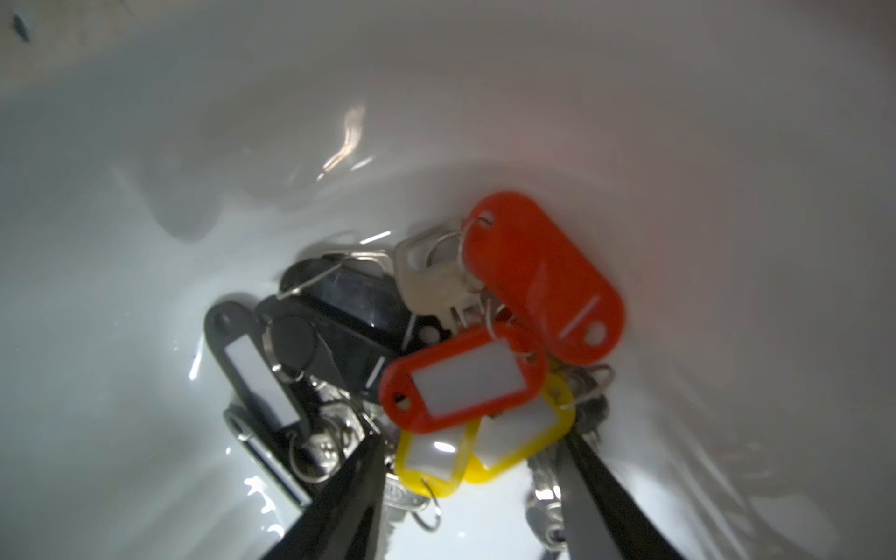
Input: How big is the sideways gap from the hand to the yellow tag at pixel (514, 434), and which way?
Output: Probably 1.4 centimeters to the right.
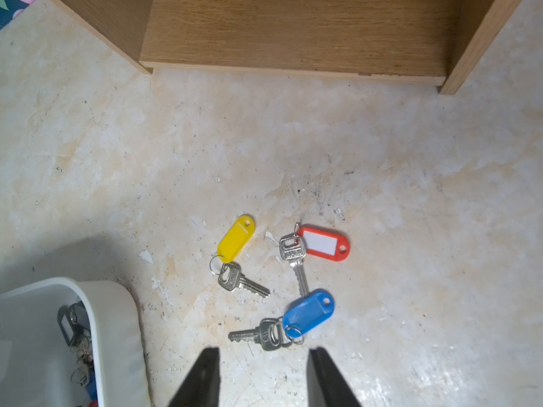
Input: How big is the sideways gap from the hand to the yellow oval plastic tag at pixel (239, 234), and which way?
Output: Probably 1.3 centimeters to the left.
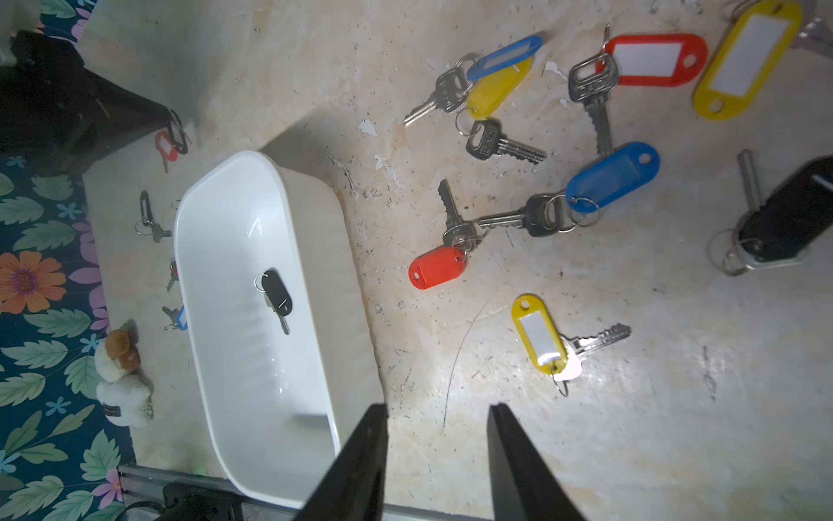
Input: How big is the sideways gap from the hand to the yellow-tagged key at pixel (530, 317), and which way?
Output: Probably 6.6 centimeters to the right.
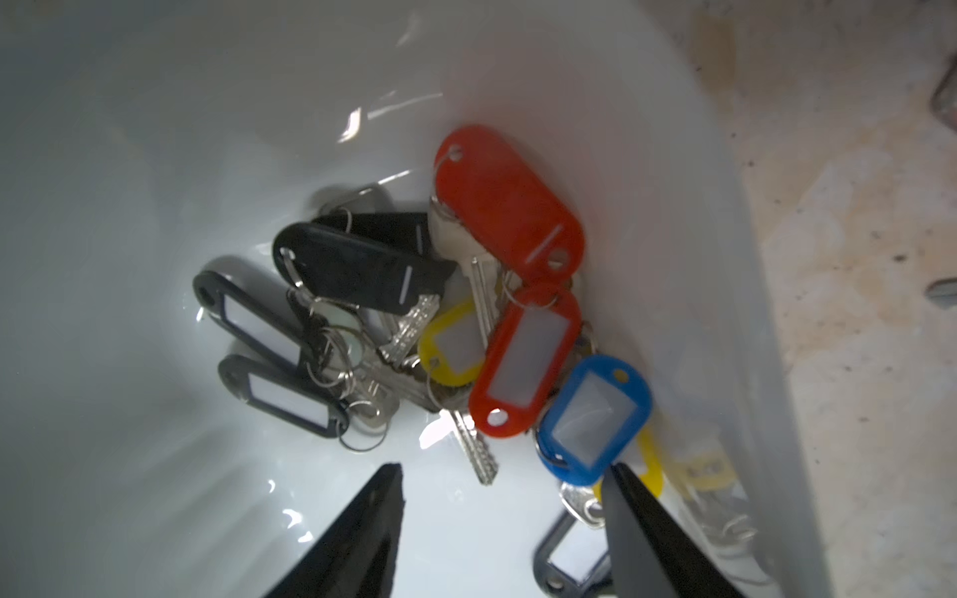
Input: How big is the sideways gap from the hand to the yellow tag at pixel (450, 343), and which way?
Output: Probably 1.2 centimeters to the left.
